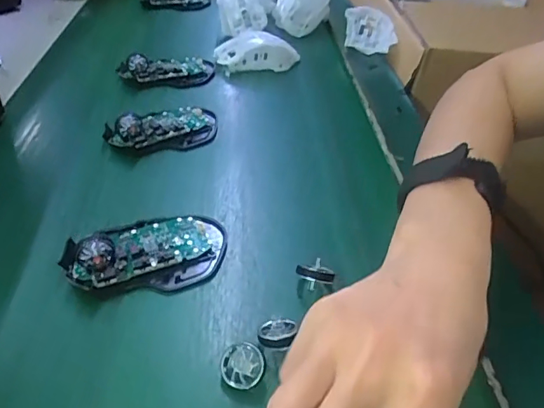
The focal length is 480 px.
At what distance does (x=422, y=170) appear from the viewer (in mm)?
301

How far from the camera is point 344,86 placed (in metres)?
0.63

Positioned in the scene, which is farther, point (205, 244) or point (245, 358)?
point (205, 244)

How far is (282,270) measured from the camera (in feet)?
1.16

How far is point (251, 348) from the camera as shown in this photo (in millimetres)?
281

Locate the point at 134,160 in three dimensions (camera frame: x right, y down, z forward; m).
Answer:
(-0.133, -0.042, 0.455)

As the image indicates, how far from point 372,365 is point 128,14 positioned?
85.8 cm

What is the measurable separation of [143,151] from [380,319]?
0.33 metres

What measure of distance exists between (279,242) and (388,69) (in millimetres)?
386

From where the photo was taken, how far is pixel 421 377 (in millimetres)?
179

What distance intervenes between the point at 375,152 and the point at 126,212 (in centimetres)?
25.8

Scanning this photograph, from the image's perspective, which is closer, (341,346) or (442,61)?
(341,346)

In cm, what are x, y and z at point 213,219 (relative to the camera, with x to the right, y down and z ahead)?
(-4.8, 1.3, 39.0)

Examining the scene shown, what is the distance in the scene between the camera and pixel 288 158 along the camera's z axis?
490 mm

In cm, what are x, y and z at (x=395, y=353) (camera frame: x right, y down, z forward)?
(4.7, 5.7, 18.6)

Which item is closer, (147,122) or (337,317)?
(337,317)

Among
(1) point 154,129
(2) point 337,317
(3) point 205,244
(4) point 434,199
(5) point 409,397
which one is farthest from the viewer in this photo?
(1) point 154,129

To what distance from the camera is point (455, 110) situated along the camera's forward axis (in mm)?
391

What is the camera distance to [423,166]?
30.1 centimetres

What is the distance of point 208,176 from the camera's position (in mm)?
444

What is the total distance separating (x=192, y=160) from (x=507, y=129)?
27.3cm

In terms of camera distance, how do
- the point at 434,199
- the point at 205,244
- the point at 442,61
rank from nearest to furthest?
1. the point at 434,199
2. the point at 205,244
3. the point at 442,61

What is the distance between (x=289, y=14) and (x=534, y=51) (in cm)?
48.0
